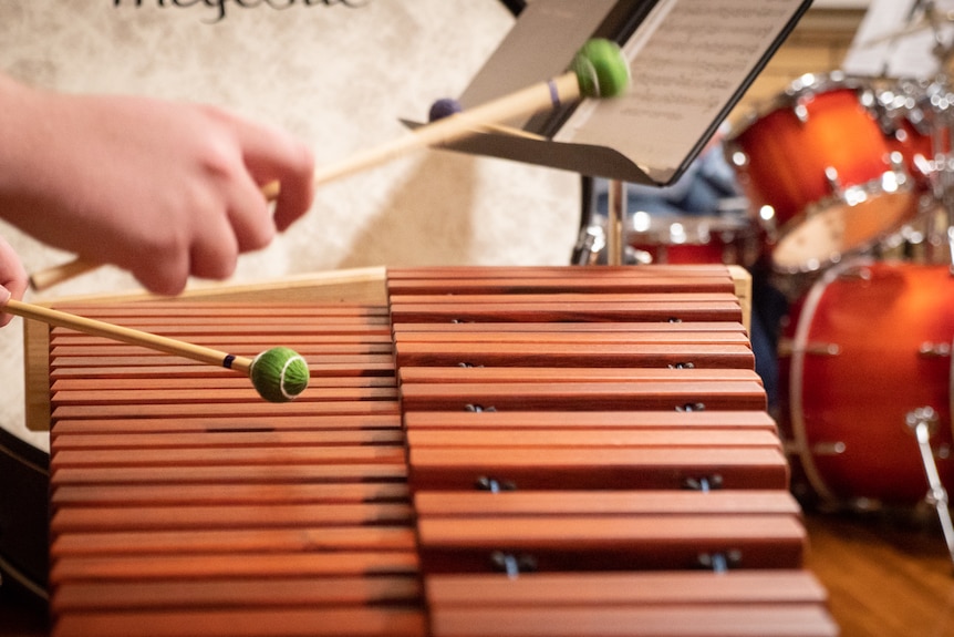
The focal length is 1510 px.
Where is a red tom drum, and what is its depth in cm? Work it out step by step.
Pixel: (820, 173)
Endpoints: (798, 80), (840, 259)
Span in pixels = sqrt((840 - 798)^2 + (259 - 80)^2) = 184 px
Real span ≈ 38.8 cm
Distance = focal length * real span / span in pixels = 1510 * 38.8 / 184 = 318.4 cm
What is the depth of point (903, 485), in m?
2.964
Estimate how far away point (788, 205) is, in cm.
319.7
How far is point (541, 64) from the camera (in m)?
2.250
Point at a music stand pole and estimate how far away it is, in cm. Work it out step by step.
Pixel: (615, 222)
Endpoints: (614, 265), (617, 180)
Span in pixels = sqrt((617 - 614)^2 + (265 - 180)^2) = 85 px
Real span ≈ 12.8 cm
Distance = focal length * real span / span in pixels = 1510 * 12.8 / 85 = 227.4 cm
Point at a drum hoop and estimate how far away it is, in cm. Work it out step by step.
Pixel: (799, 373)
Endpoints: (819, 495), (826, 271)
Span in pixels = sqrt((826 - 819)^2 + (495 - 271)^2) = 224 px
Real span ≈ 45.9 cm
Distance = focal length * real span / span in pixels = 1510 * 45.9 / 224 = 309.4 cm
